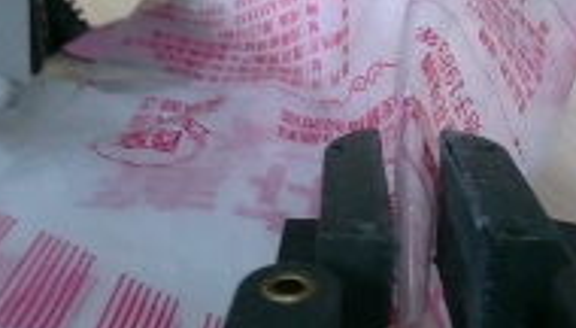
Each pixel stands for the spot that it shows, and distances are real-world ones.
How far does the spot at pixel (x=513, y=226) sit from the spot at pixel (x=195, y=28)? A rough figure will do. about 123 mm
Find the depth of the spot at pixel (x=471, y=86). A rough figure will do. about 139 mm
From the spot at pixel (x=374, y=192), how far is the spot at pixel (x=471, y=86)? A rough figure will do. about 63 mm
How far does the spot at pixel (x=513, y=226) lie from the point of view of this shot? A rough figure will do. about 76 mm
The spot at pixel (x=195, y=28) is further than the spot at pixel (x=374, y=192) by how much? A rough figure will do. about 93 mm
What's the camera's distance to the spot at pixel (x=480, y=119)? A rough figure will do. about 139 mm
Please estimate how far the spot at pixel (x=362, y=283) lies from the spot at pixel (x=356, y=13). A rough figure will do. about 92 mm
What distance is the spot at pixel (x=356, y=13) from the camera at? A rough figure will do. about 154 mm
